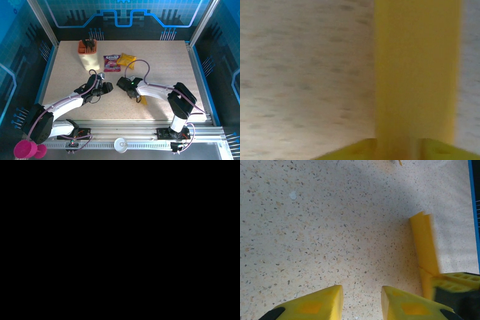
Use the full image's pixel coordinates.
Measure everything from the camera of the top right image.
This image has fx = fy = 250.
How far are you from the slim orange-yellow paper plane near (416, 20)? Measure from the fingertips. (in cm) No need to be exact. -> It measures 7 cm.
